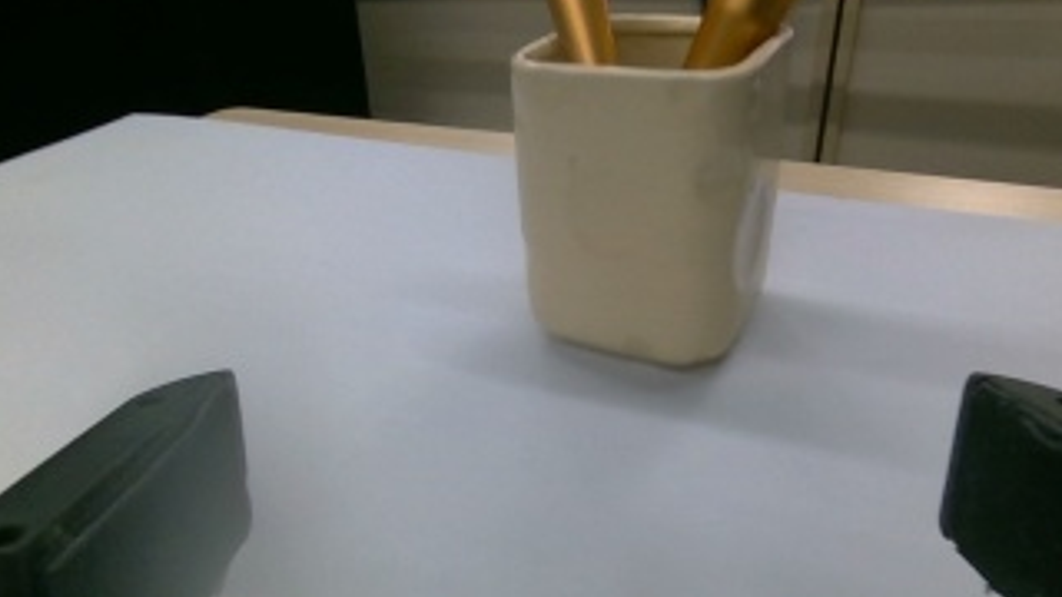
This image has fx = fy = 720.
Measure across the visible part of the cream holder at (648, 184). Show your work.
Physical size ≈ 13.2 cm
Edge pixels: (628, 356), (654, 15)
Apparent size = √((654 - 628)² + (356 - 15)²) = 342 px
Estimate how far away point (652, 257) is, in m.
0.24
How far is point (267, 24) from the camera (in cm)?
126.7
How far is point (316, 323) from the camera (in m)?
0.32
